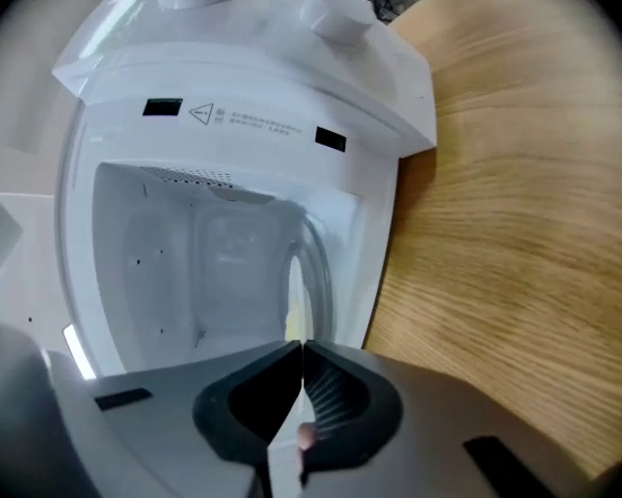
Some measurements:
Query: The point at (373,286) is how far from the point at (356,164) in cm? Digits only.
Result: 10.5
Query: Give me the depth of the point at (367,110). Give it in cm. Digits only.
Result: 9.1
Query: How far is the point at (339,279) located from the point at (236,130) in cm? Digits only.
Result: 13.5
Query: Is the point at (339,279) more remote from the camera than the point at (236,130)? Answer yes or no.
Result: yes
